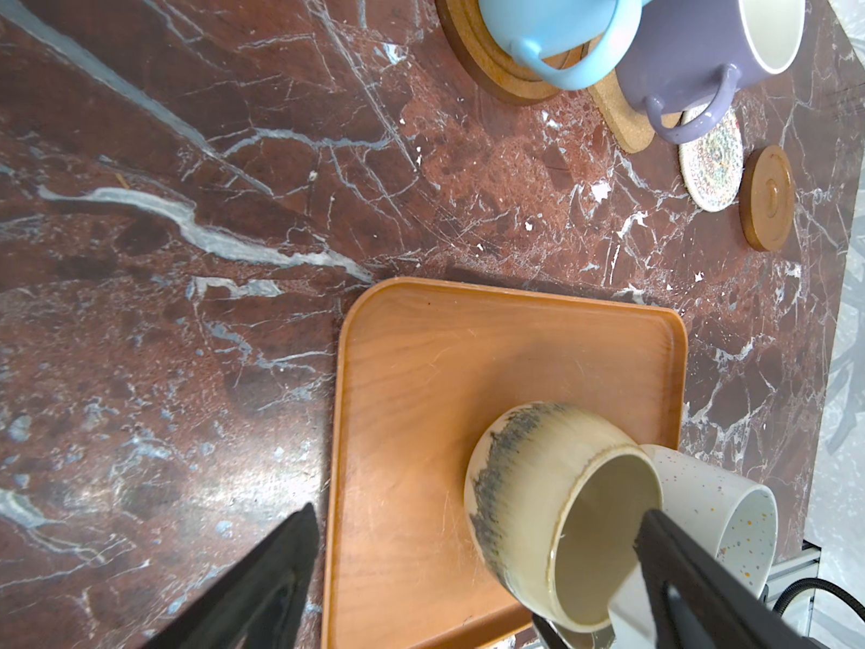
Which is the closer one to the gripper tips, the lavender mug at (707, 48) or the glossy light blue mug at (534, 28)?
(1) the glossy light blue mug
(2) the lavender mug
(1)
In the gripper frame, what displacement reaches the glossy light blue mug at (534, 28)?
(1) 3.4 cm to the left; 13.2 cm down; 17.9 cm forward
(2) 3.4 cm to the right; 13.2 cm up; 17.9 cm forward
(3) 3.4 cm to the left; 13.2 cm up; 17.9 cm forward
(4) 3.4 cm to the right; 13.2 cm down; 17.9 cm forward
(2)
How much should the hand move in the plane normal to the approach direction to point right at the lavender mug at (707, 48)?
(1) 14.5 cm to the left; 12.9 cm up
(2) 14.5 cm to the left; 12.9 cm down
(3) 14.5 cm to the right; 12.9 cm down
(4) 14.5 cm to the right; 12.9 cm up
(4)
